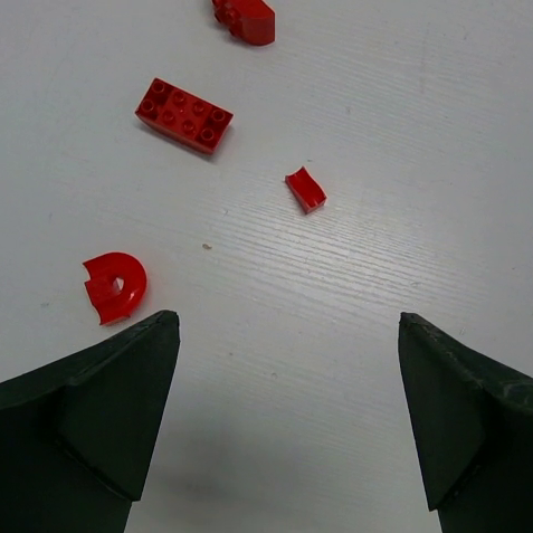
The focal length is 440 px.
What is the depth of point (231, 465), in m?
0.303
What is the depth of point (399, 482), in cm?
30.9
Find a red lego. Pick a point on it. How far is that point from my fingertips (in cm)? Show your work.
Where the fingertips would meet: pixel (286, 321), depth ≈ 14.9 cm
Red lego: pixel (184, 117), depth ≈ 31.4 cm
Forward = object depth − fingertip depth = 31.4 − 14.9 = 16.5 cm
Right of the fingertips ≈ -7.9 cm
Down from the fingertips ≈ -12.8 cm
Distance = √(forward² + right² + down²) = √(16.5² + (-7.9)² + (-12.8)²) = 22.3 cm
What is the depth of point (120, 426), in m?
0.104
